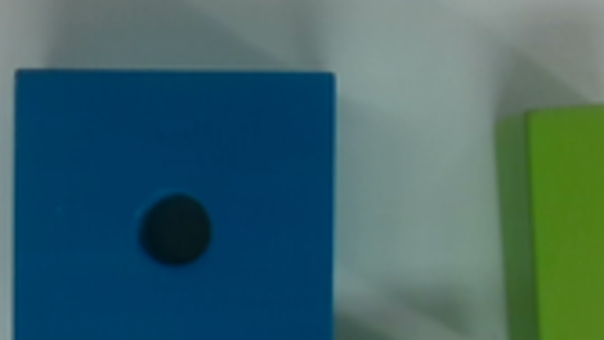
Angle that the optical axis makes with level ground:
87°
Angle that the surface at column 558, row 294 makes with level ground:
1°
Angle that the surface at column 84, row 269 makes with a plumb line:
89°
